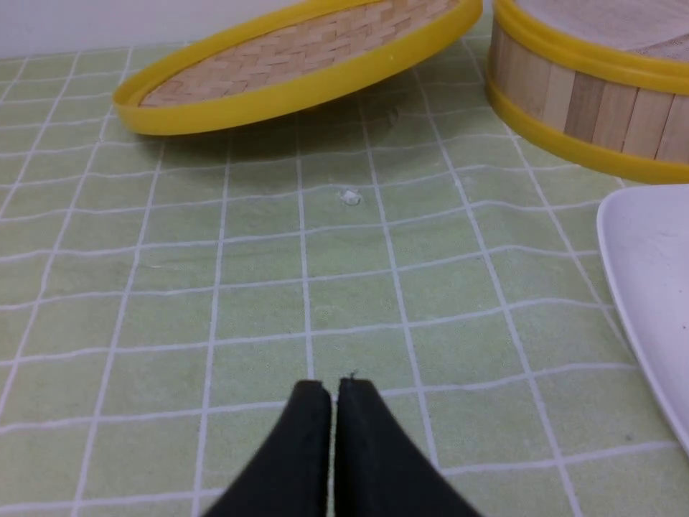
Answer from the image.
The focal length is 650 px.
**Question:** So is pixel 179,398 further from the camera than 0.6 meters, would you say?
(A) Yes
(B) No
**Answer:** (B)

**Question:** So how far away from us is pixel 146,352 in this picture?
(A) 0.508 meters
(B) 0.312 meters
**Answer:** (B)

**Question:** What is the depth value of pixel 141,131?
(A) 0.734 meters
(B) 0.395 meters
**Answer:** (B)

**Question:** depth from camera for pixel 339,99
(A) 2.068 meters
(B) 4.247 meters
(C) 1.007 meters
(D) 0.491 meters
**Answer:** (D)

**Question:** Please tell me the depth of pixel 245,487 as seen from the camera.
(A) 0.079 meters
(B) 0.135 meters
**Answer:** (A)

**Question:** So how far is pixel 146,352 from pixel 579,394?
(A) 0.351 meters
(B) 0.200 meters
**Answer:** (B)

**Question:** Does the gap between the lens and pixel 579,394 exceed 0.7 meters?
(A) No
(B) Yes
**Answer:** (A)

